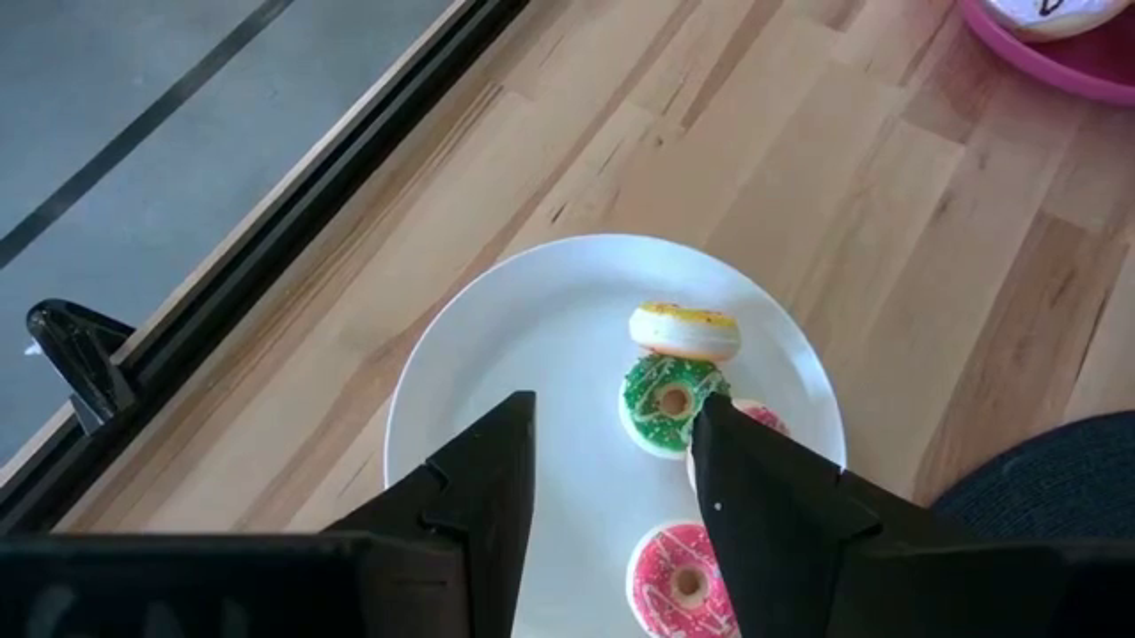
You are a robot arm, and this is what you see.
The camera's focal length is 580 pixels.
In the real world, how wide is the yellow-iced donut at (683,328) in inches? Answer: Approximately 0.9in.
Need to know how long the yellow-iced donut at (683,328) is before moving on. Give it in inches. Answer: Approximately 2.0in.
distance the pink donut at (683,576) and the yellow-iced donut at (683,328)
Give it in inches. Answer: Approximately 4.1in.
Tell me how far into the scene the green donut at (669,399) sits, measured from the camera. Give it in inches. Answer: Approximately 10.5in.
